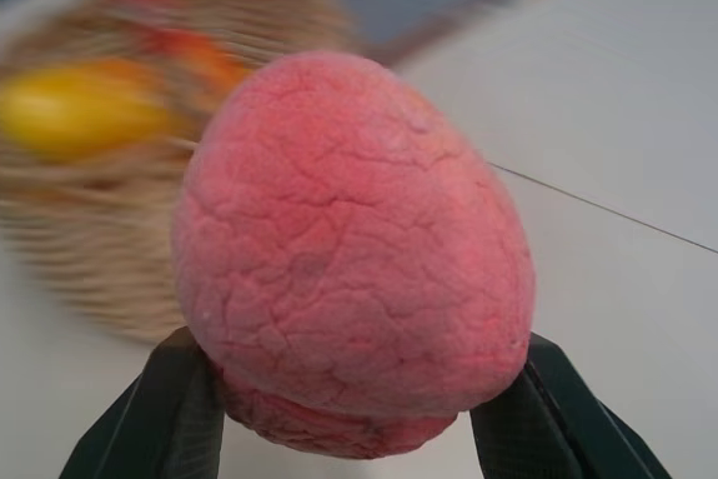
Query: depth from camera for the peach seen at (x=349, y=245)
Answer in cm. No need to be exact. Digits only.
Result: 6
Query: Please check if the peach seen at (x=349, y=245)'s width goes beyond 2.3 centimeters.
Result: yes
